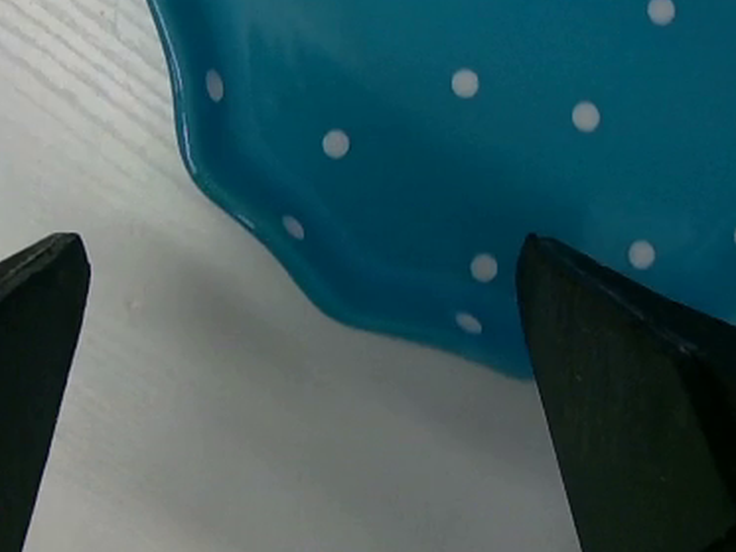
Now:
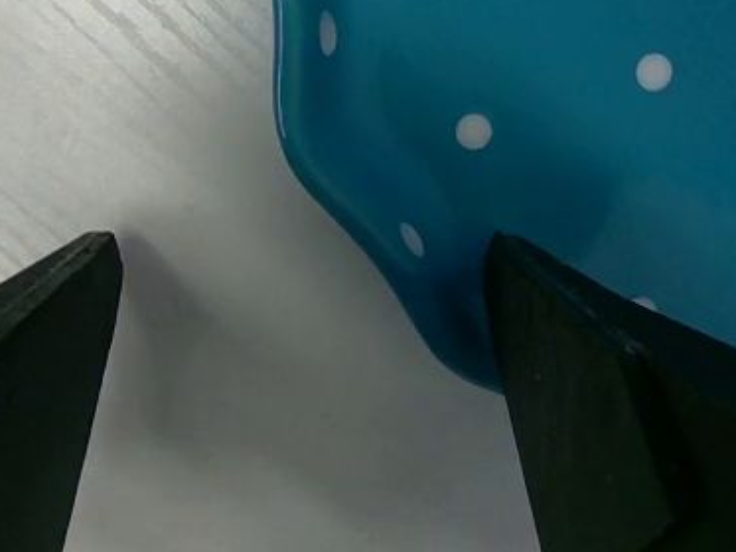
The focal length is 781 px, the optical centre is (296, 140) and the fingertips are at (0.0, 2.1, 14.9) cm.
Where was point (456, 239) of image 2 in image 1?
[330, 223]
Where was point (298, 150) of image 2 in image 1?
[201, 173]
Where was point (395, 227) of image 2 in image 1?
[279, 220]
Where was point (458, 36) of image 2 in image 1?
[315, 75]
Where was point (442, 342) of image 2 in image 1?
[328, 302]
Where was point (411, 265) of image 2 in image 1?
[294, 246]
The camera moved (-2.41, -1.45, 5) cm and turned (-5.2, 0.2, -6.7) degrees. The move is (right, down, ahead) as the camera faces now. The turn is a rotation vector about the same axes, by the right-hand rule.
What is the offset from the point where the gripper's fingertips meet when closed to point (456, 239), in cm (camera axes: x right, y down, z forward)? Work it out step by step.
In image 1: (330, 223)
Lens distortion: small
Without the rotation = (330, 223) rotated by (5.2, -0.2, 6.7) degrees = (321, 155)
Parallax in x = 321 - 456 = -135 px
Pixels from centre = 321 - 296 = 25 px
Depth = (focal length · move right - pixels from centre · move ahead) / parallax = (781 · (-2.41) - 25 · 5) / (-135) = (-1882.21 - 125) / (-135) = -2007.21 / (-135) = 14.9 cm
Right of the camera = (x - centre x) · depth / focal length = (456 - 296) · 14.9 / 781 = 3.1 cm
Down from the camera = (y - centre y) · depth / focal length = (239 - 140) · 14.9 / 781 = 1.9 cm
From the fingertips = (right, down, depth) - fingertips = (3.1, 1.9, 14.9) - (0.0, 2.1, 14.9) = (3.1, -0.2, 0.0) cm
Would closing now pinch that exact spot? maybe
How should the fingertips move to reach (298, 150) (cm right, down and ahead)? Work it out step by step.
In image 1: (201, 173)
Lens distortion: small
Without the rotation = (201, 173) rotated by (5.2, -0.2, 6.7) degrees = (199, 91)
Parallax in x = 199 - 298 = -99 px
Pixels from centre = 199 - 296 = -97 px
Depth = (focal length · move right - pixels from centre · move ahead) / parallax = (781 · (-2.41) - (-97) · 5) / (-99) = (-1882.21 - (-485)) / (-99) = -1397.21 / (-99) = 14.1 cm
Right of the camera = (x - centre x) · depth / focal length = (298 - 296) · 14.1 / 781 = 0.0 cm
Down from the camera = (y - centre y) · depth / focal length = (150 - 140) · 14.1 / 781 = 0.2 cm
From the fingertips = (right, down, depth) - fingertips = (0.0, 0.2, 14.1) - (0.0, 2.1, 14.9) = (0.0, -1.9, -0.8) cm
Would closing now pinch that exact spot? no
